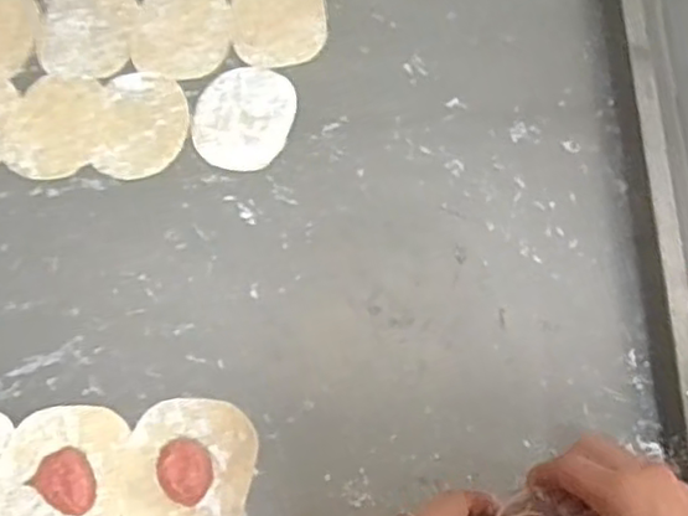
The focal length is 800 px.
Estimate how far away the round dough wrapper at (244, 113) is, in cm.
58.6
